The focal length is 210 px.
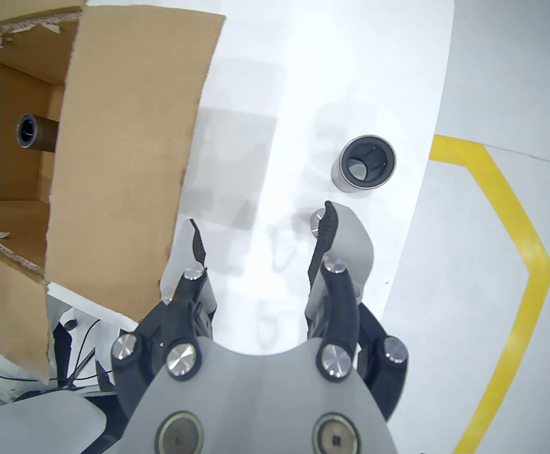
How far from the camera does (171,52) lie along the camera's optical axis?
130 mm

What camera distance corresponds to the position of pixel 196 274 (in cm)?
8.6

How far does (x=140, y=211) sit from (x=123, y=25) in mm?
134

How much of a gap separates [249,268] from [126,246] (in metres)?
0.176

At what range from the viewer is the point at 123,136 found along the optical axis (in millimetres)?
140

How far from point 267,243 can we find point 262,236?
0.49 inches

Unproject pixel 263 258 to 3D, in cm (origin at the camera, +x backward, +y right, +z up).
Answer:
(-29.3, -0.7, -5.6)

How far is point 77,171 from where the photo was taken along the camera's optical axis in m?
0.151

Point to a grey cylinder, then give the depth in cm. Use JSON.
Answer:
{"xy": [363, 165], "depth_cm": 25.4}

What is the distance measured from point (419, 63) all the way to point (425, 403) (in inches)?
48.03

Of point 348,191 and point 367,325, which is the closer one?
point 367,325

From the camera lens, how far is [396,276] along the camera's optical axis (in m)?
0.801

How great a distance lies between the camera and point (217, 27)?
0.127 m

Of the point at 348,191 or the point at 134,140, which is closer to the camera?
the point at 134,140

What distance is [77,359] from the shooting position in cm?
78.4

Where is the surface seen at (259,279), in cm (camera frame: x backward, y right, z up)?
(-29.7, -1.3, -8.8)

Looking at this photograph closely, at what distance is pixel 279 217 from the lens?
0.283m

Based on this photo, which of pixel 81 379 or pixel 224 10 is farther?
pixel 81 379
